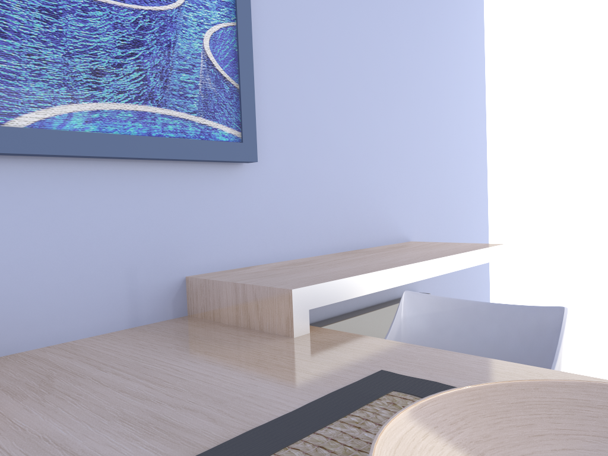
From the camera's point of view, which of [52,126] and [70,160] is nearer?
[52,126]

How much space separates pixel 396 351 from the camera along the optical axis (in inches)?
45.9

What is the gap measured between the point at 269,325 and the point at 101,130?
664 millimetres

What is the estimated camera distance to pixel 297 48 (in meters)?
1.98

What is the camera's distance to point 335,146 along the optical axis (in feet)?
7.04

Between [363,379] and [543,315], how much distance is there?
54cm

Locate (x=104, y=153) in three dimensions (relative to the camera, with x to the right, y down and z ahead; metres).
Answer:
(-0.52, -0.19, 1.36)

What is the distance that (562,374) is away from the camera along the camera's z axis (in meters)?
0.98

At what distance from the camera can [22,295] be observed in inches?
50.6

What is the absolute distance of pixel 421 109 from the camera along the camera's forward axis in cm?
263

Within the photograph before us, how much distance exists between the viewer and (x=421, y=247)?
2.25 m

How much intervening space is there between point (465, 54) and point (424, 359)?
234 cm

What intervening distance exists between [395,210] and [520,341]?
1.22 meters

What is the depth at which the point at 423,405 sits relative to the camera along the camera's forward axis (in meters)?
0.66

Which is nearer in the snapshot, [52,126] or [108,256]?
[52,126]

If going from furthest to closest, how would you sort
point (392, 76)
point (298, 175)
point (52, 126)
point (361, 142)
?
point (392, 76), point (361, 142), point (298, 175), point (52, 126)

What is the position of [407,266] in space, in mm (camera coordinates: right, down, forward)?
(334, 125, 1696)

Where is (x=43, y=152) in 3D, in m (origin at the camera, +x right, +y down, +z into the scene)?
(-0.62, -0.18, 1.25)

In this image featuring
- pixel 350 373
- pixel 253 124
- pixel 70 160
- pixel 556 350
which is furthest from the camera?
pixel 253 124

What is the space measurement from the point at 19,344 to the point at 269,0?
1.36 metres

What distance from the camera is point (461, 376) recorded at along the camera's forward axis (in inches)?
39.1

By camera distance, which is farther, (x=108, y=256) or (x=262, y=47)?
(x=262, y=47)

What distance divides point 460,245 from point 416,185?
0.46 m
